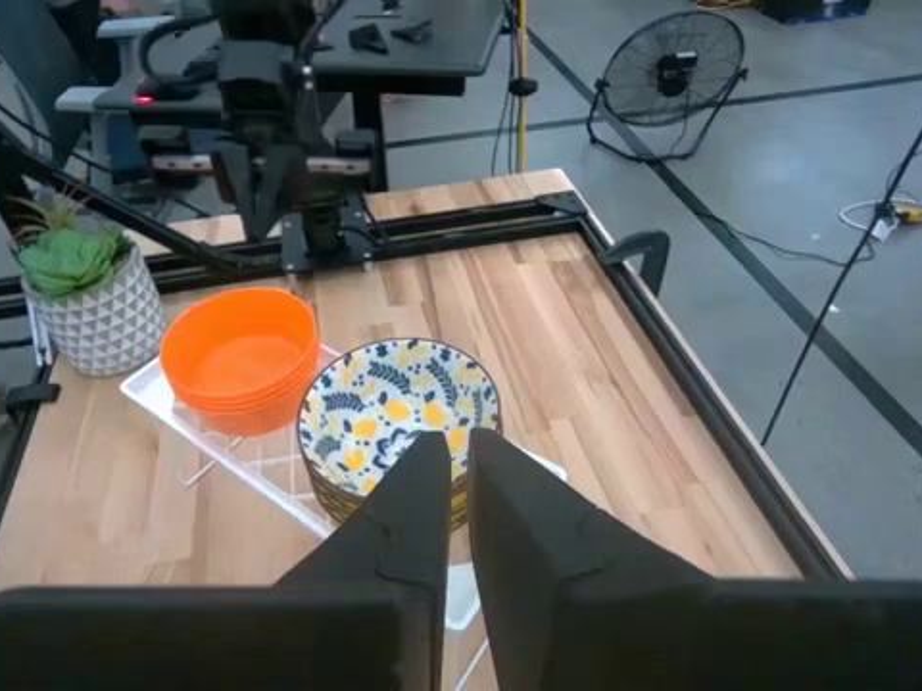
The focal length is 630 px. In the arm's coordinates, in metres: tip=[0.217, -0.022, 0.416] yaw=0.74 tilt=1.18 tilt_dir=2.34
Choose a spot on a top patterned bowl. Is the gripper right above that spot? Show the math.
Top patterned bowl: at (402, 390)
Spot straight below the gripper: below the picture
Error right in the picture ≈ -0.024 m
Error up in the picture ≈ 0.229 m
Picture right, in the arm's axes = (cos(yaw), sin(yaw)) = (cos(0.74), sin(0.74)) = (0.738, 0.674)
Picture up, in the arm's axes = (-sin(yaw), cos(yaw)) = (-0.674, 0.738)
Move = error right × picture right + error up × picture up = -0.024 × (0.738, 0.674) + 0.229 × (-0.674, 0.738) = (-0.172, 0.153) m
Goal = tip + move = (0.217, -0.022) + (-0.172, 0.153) = (0.045, 0.131) m
Length of the move = √((-0.172)² + 0.153²) = 0.230 m
Lined up (within 0.02 m)? 0.230 ≥ 0.02, so no
